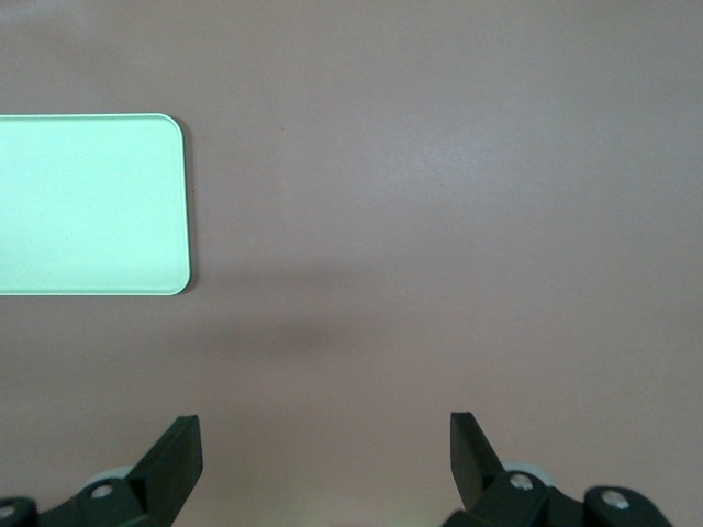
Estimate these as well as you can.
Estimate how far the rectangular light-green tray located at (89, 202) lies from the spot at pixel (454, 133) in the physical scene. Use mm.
I'd say 547 millimetres.

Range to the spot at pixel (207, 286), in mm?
Its depth is about 647 millimetres.

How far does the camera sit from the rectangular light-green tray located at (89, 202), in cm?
63.1 centimetres, roughly.

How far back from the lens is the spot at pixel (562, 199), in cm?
The depth is 60.8 centimetres.

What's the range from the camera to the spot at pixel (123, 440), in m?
Looks like 0.690 metres.

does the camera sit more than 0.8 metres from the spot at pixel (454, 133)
no

